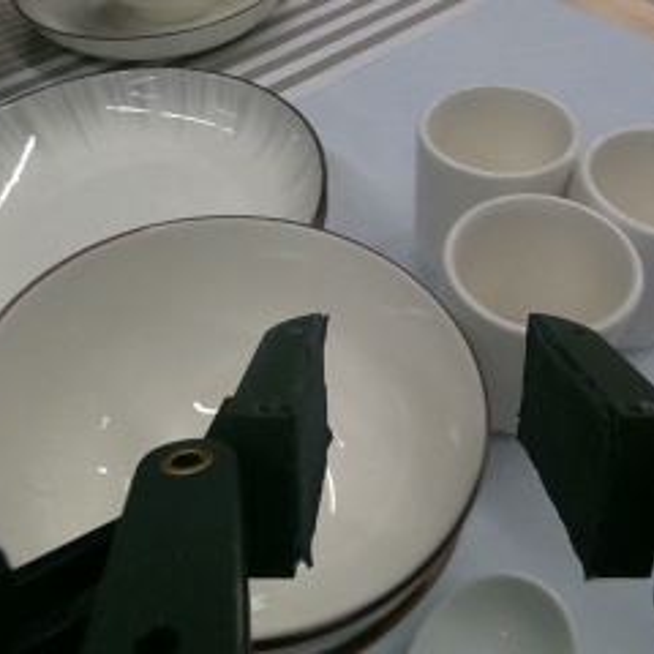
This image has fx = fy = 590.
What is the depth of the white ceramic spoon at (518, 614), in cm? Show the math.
True size: about 3.9 cm
Edges: (431, 614), (568, 614)
Size in the image = 568 - 431 = 137 px
Distance = focal length * true size / size in the image = 590 * 3.9 / 137 = 16.8 cm
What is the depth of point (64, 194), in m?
0.287
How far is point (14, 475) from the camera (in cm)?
12.9
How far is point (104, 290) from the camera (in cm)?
15.6
